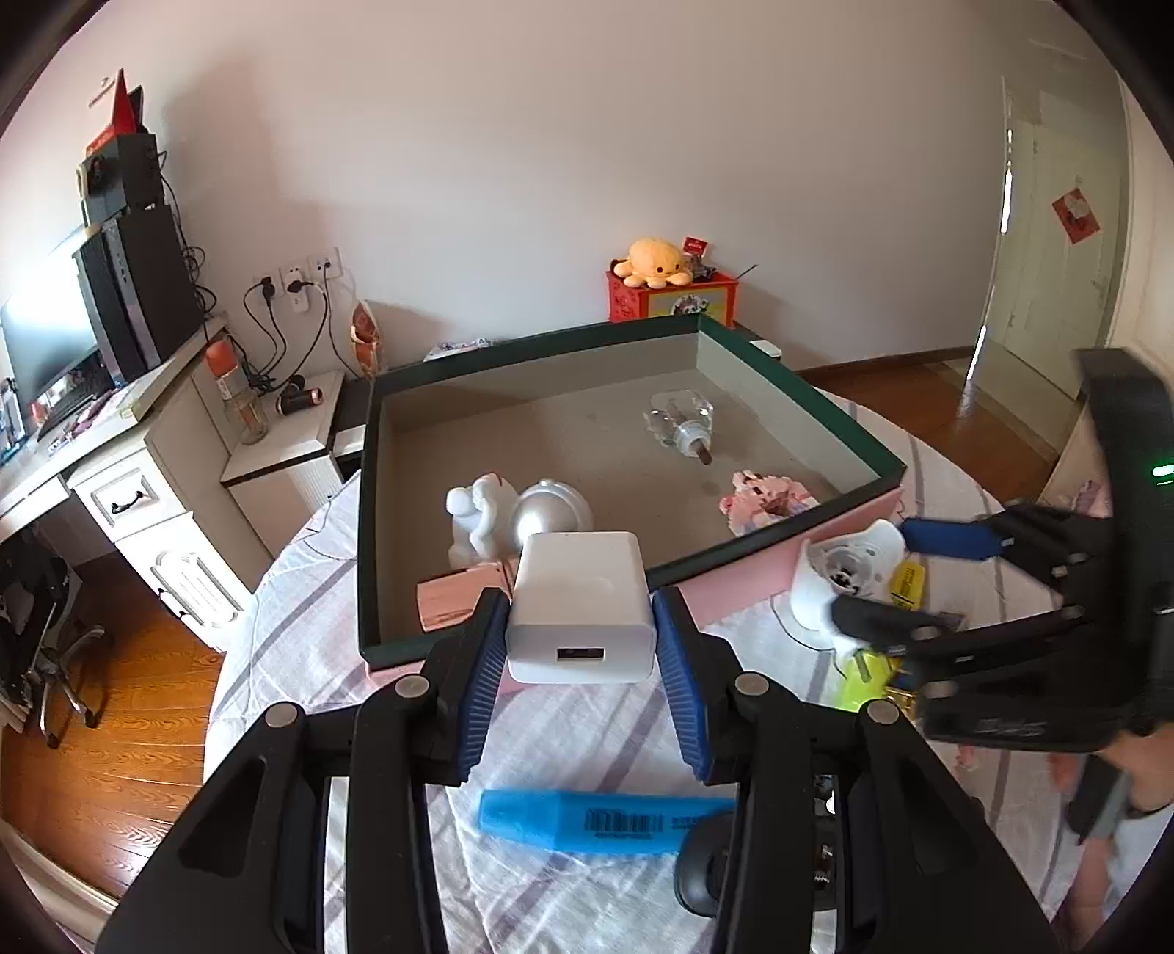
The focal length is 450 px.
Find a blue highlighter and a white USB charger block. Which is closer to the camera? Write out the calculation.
Blue highlighter: at (588, 815), depth ≈ 13.5 cm
White USB charger block: at (580, 595), depth ≈ 11.0 cm
Compare the depths: 11.0 < 13.5
Closer: white USB charger block
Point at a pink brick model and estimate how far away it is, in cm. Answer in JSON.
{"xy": [767, 500], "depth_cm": 23.7}
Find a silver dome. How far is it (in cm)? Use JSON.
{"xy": [551, 507], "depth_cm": 21.5}
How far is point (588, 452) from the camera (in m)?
0.32
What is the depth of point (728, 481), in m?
0.28
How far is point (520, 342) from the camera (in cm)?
34.0
